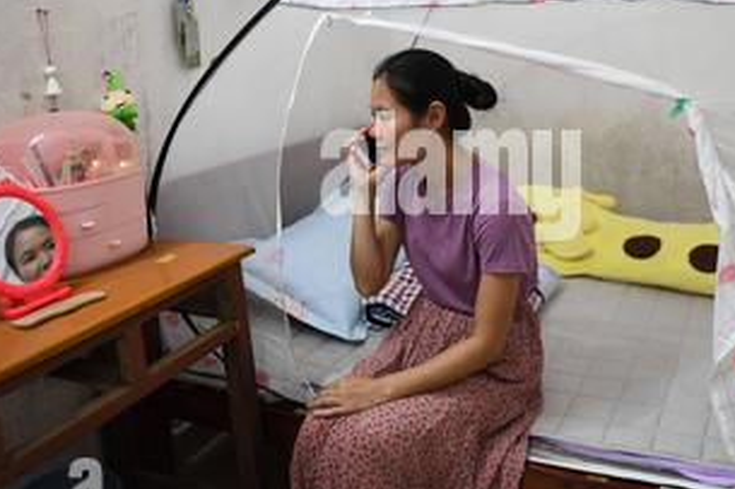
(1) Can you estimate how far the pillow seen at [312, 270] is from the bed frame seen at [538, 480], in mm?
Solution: 753 mm.
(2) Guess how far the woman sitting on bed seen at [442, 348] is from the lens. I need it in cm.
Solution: 170.0 cm.
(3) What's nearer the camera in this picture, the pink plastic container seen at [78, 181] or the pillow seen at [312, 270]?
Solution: The pink plastic container.
